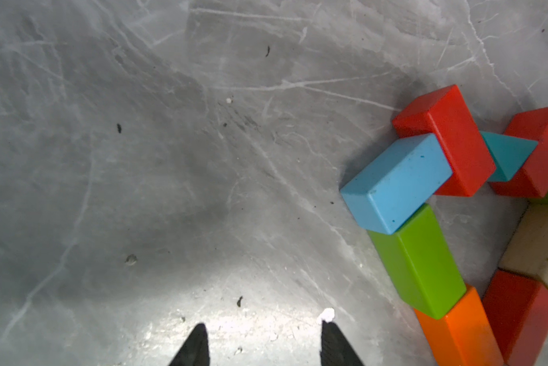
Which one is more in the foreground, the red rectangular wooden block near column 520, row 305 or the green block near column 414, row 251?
the green block
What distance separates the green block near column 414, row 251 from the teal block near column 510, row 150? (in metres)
around 0.096 m
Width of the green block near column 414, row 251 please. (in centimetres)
around 3.8 cm
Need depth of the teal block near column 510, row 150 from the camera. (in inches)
around 7.0 in
